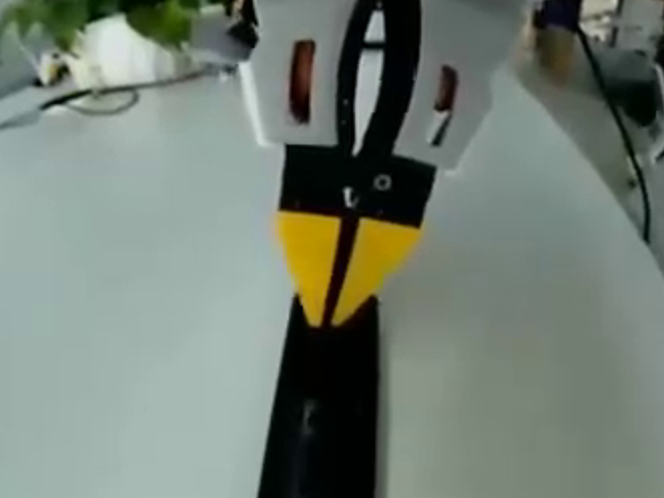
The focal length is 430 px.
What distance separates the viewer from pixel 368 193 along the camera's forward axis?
138 mm

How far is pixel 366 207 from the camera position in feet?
0.46

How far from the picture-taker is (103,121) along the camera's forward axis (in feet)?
1.55

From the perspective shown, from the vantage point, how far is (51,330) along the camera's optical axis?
194mm

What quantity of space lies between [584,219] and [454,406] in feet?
0.68

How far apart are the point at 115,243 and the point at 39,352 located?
89 millimetres

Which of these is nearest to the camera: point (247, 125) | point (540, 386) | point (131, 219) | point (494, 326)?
point (540, 386)

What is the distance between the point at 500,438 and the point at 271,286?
130 millimetres

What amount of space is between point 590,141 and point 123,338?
2.39m

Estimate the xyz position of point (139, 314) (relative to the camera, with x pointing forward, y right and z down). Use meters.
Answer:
(0.200, -0.097, 0.029)

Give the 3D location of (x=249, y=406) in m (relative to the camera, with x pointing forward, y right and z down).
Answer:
(0.159, -0.033, 0.062)

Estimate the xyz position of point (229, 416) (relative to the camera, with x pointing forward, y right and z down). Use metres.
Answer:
(0.155, -0.040, 0.065)

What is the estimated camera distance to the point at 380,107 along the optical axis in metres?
0.14

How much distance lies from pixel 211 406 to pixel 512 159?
1.043ft

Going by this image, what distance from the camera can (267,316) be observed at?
198 mm

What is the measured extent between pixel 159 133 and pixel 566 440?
421 mm

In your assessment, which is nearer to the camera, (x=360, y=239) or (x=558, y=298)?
(x=360, y=239)

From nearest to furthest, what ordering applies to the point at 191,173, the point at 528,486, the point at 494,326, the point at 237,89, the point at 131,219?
the point at 528,486 < the point at 494,326 < the point at 131,219 < the point at 191,173 < the point at 237,89

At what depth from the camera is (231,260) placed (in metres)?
0.23

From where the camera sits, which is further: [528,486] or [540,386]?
[540,386]

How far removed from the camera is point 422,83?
126 millimetres

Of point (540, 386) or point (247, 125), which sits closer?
point (540, 386)

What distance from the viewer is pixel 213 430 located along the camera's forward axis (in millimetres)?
150
